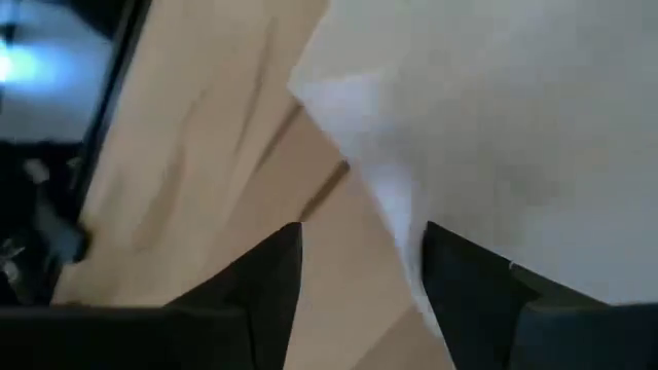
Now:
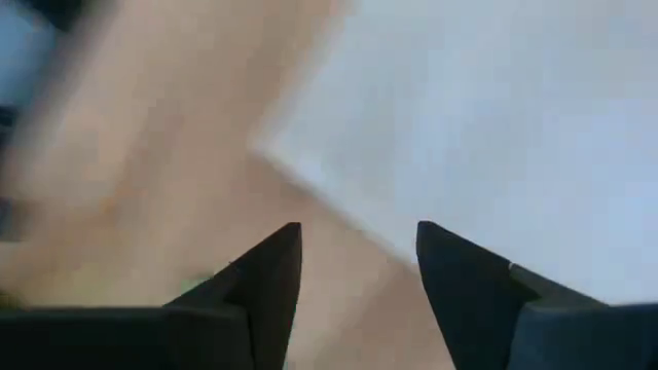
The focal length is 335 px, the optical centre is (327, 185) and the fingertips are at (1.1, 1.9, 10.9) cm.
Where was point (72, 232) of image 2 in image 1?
[119, 258]
